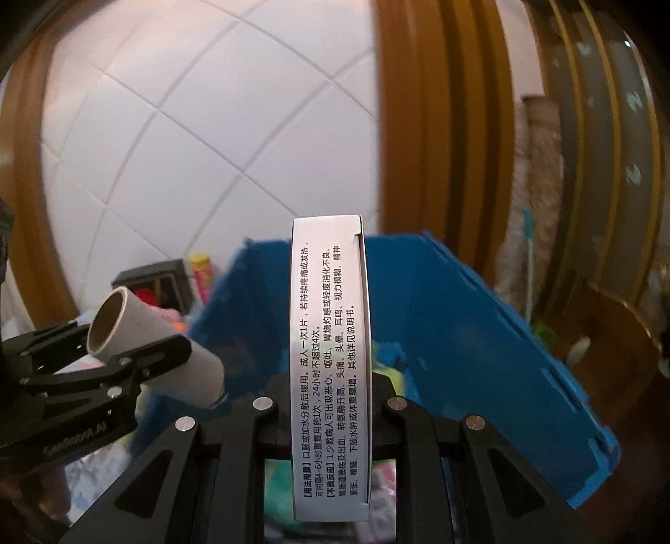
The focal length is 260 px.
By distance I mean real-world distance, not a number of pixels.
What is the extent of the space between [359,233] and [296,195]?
76.6cm

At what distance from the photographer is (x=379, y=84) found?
0.584 meters

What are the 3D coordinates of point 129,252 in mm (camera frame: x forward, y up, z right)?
(782, 130, -780)

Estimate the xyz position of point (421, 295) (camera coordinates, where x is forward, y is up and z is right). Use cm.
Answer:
(54.1, -2.0, 20.2)

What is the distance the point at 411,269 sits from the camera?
577mm

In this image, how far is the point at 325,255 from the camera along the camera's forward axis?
85 mm

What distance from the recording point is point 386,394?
0.289 feet

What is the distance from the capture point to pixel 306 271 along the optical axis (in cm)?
8.4

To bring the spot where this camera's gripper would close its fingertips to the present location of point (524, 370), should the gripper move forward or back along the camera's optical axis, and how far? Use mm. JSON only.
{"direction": "forward", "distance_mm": 91}

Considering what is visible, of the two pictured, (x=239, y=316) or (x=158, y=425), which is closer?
(x=158, y=425)

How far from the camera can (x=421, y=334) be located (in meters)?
0.533

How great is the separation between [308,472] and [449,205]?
32.05 inches

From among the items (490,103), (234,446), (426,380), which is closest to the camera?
(234,446)

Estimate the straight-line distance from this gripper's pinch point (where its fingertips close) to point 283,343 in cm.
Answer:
54.1

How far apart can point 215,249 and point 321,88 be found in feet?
2.123

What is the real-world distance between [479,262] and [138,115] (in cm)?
133.2

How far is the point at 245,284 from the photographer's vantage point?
447 millimetres

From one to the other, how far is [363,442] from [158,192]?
0.956 metres

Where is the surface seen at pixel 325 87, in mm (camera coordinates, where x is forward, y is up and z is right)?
(632, 620, -10)

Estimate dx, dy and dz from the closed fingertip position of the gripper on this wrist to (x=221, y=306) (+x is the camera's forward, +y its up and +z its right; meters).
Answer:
(0.200, 0.009, -0.147)

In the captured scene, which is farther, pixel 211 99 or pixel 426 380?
pixel 211 99

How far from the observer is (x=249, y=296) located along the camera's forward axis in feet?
1.514

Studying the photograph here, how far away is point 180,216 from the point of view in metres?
0.764

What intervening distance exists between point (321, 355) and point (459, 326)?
37.1cm

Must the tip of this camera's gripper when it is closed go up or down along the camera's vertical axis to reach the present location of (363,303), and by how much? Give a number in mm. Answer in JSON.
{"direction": "up", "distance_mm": 31}

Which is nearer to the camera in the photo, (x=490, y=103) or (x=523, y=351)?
(x=523, y=351)

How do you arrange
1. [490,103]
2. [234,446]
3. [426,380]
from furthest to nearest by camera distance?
1. [490,103]
2. [426,380]
3. [234,446]
